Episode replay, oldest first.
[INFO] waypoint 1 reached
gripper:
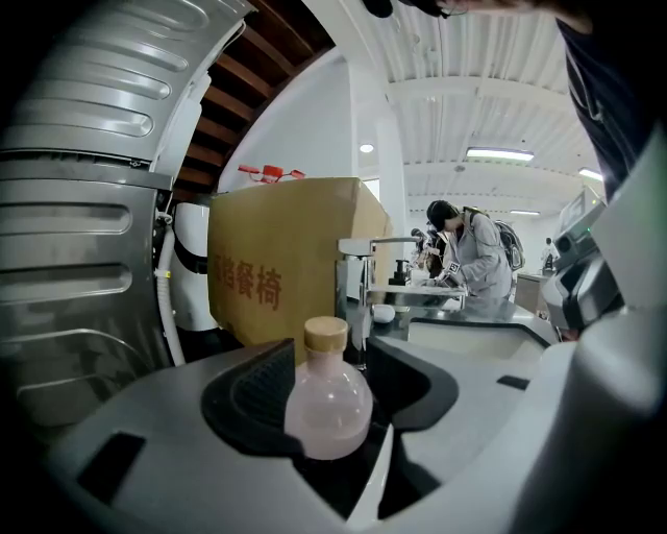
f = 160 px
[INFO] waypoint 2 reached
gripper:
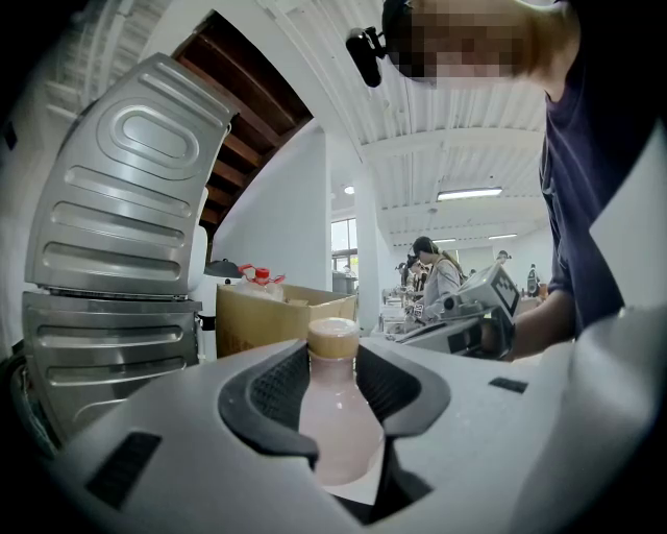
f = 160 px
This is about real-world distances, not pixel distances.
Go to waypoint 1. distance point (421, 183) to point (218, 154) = 4222 mm
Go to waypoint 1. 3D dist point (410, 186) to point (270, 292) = 4598 mm
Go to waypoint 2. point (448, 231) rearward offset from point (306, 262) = 3029 mm
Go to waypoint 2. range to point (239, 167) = 1291 mm
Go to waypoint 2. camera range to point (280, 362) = 79 mm
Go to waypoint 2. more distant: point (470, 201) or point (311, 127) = Point (470, 201)
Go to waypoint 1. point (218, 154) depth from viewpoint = 1168 mm
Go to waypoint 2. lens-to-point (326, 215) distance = 1148 mm
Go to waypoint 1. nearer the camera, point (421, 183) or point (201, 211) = Point (201, 211)
